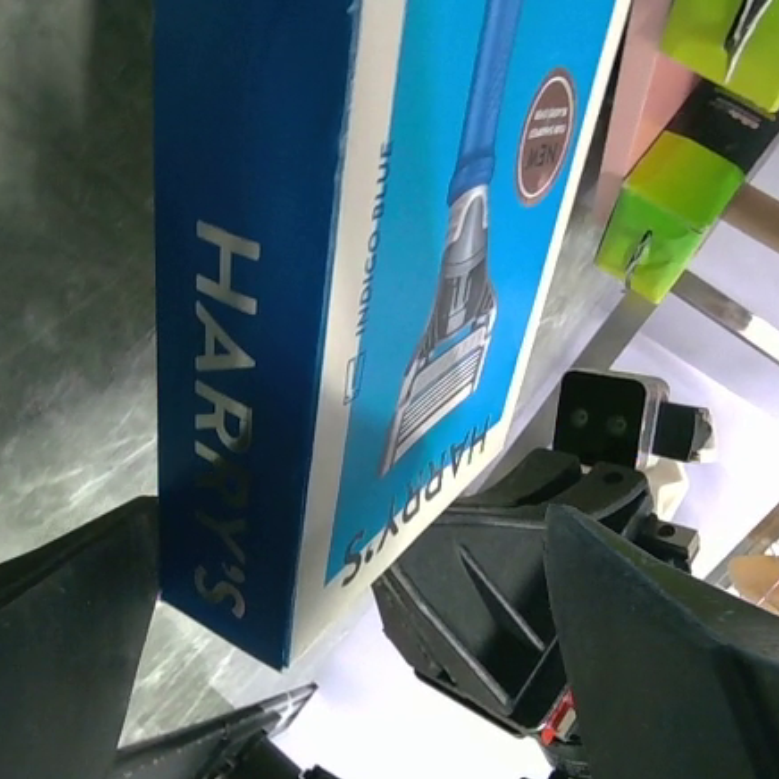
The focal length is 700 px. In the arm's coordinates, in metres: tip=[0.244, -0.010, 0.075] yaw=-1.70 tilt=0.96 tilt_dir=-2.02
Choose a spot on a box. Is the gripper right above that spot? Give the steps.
Box: at (345, 347)
Spot straight below the gripper: (353, 516)
Offset right in the picture ≈ 0.009 m
Offset up in the picture ≈ 0.049 m
Picture right, in the arm's axes = (cos(yaw), sin(yaw)) = (cos(-1.70), sin(-1.70)) = (-0.129, -0.992)
Picture up, in the arm's axes = (-sin(yaw), cos(yaw)) = (0.992, -0.129)
Move = offset right × picture right + offset up × picture up = 0.009 × (-0.129, -0.992) + 0.049 × (0.992, -0.129) = (0.047, -0.015) m
Target = tip + move = (0.244, -0.010) + (0.047, -0.015) = (0.291, -0.025) m
Distance to move = √(0.047² + (-0.015)²) = 0.049 m
Lined up (within 0.02 m)? 0.049 ≥ 0.02, so no
